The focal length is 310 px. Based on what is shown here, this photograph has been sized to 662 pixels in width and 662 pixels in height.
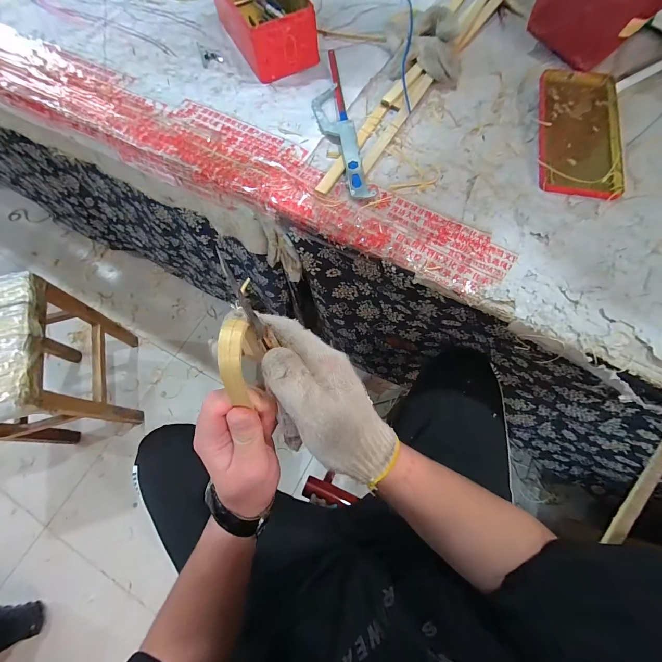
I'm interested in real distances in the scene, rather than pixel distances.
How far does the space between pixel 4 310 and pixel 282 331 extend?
85.9 centimetres

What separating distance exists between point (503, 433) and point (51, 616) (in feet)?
4.15

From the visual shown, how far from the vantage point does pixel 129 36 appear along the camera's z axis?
1.945ft

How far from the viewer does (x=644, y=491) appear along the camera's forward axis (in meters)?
0.31

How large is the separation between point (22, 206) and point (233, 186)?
1.59m

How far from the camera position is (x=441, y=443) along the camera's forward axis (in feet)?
1.69

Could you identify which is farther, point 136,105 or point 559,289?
point 136,105

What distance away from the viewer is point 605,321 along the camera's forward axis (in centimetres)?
37.8

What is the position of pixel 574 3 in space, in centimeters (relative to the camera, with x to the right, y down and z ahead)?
(38.1, -51.1, 48.9)

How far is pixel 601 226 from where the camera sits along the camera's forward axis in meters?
0.43

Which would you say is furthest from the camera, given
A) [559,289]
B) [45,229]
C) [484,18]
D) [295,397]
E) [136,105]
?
[45,229]

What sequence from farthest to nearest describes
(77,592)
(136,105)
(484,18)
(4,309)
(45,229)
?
(45,229) > (77,592) > (4,309) > (484,18) > (136,105)

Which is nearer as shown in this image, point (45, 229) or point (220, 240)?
point (220, 240)

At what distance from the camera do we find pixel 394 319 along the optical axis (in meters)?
0.63

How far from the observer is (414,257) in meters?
0.41

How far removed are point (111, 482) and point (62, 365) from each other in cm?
47.7

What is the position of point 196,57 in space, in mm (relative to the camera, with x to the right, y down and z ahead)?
(-240, -489, 560)

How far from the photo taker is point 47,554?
0.91m

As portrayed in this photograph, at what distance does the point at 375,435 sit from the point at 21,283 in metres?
0.93

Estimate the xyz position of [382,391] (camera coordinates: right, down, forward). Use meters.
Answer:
(0.175, 0.207, 1.069)

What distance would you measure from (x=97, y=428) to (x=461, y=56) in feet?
4.62

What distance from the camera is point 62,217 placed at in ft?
3.99

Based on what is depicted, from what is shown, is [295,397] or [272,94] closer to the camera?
[295,397]
